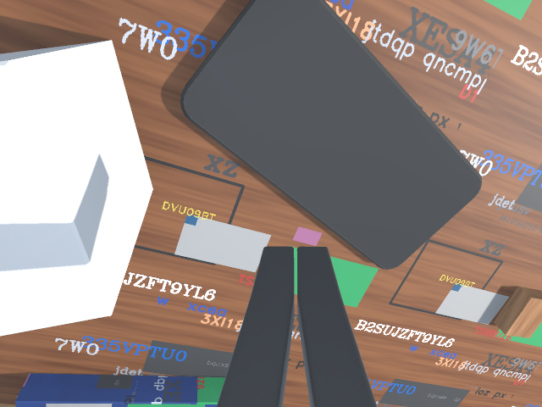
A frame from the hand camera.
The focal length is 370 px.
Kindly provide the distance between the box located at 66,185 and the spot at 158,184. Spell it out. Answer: ten centimetres
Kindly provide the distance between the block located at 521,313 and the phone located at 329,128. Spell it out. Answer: twenty centimetres
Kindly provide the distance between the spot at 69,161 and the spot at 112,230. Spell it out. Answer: three centimetres
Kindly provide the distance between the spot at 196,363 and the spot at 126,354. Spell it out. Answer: four centimetres
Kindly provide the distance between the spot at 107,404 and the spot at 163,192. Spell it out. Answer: fourteen centimetres
